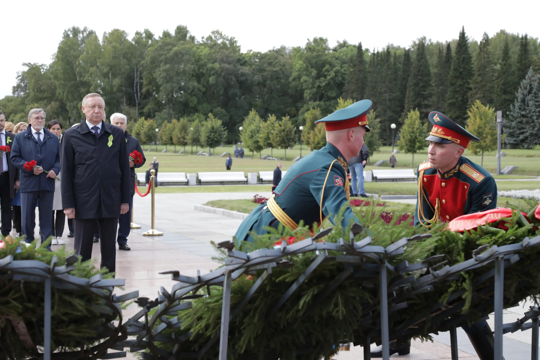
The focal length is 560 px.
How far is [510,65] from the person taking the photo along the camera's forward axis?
77750mm

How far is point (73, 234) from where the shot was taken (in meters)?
10.5

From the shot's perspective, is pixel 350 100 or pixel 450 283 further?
pixel 350 100

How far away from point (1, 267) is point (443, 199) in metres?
3.32

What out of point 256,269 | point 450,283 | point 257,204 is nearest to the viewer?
point 256,269

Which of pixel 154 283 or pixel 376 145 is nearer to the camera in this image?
pixel 154 283

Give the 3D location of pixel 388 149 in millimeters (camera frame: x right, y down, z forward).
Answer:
(16134, -4196, 75812)

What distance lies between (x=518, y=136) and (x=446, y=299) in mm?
71812

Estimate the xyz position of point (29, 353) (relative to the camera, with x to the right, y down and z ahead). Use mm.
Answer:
(-862, 622, 1995)

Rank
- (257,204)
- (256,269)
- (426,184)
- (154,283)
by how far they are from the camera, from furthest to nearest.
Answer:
(257,204), (154,283), (426,184), (256,269)

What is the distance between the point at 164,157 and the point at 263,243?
59752 mm

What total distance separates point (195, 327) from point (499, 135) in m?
33.7

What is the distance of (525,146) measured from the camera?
6788 cm

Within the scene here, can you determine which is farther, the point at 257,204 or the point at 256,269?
the point at 257,204

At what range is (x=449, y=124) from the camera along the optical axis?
414 cm

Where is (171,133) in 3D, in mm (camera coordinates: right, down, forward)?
(-12905, -6092, 73312)

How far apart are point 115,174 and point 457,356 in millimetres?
3847

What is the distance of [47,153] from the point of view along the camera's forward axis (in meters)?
8.20

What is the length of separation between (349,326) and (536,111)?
71030 millimetres

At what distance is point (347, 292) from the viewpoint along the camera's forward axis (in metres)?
2.04

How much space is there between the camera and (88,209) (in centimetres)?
546

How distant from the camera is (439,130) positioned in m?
4.18

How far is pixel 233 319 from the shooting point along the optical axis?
207cm
